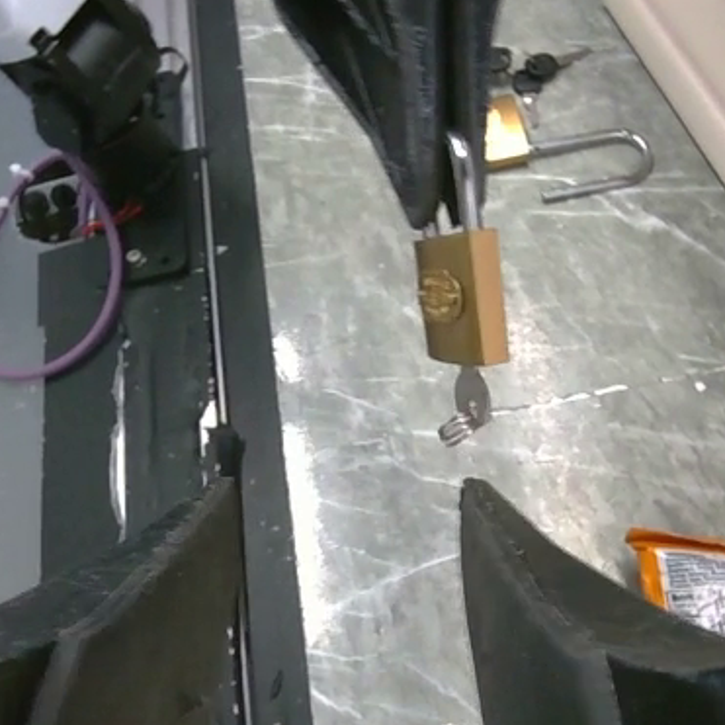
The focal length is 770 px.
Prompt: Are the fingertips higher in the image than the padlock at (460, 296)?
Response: No.

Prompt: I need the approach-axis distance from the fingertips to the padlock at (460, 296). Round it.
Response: That'd be 0.05 m.

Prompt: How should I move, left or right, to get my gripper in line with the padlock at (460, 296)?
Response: My answer: right.

